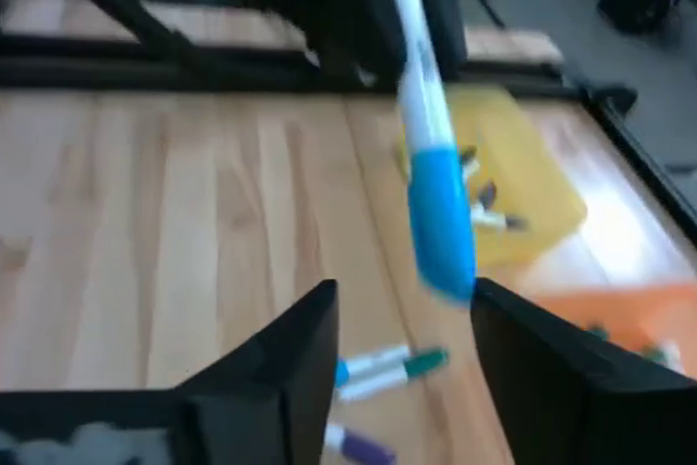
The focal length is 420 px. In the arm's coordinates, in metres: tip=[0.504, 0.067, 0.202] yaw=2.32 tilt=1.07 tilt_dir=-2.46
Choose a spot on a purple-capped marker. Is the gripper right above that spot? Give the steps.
Purple-capped marker: at (353, 444)
Where the gripper would land: (411, 302)
Offset right in the image ≈ 0.002 m
Offset up in the image ≈ 0.011 m (measured in the arm's xy plane; from this camera angle, the point appears below the landing spot)
Image right, in the arm's axes = (cos(yaw), sin(yaw)) = (cos(2.32), sin(2.32)) = (-0.681, 0.732)
Image up, in the arm's axes = (-sin(yaw), cos(yaw)) = (-0.732, -0.681)
Move = offset right * image right + offset up * image up = 0.002 * (-0.681, 0.732) + 0.011 * (-0.732, -0.681) = (-0.009, -0.006) m
Target = tip + move = (0.504, 0.067) + (-0.009, -0.006) = (0.495, 0.061) m
Length of the move = sqrt((-0.009)^2 + (-0.006)^2) = 0.011 m
Lined up (within 0.02 m)? 0.011 < 0.02, so yes
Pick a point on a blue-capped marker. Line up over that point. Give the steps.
Blue-capped marker: at (439, 200)
Where the gripper would land: (411, 302)
Offset right in the image ≈ 0.002 m
Offset up in the image ≈ 0.012 m
Image right, in the arm's axes = (cos(yaw), sin(yaw)) = (cos(2.32), sin(2.32)) = (-0.681, 0.732)
Image up, in the arm's axes = (-sin(yaw), cos(yaw)) = (-0.732, -0.681)
Move = offset right * image right + offset up * image up = 0.002 * (-0.681, 0.732) + 0.012 * (-0.732, -0.681) = (-0.010, -0.007) m
Target = tip + move = (0.504, 0.067) + (-0.010, -0.007) = (0.494, 0.060) m
Length of the move = sqrt((-0.010)^2 + (-0.007)^2) = 0.012 m
Lined up before moving (within 0.02 m)? 0.012 < 0.02, so yes
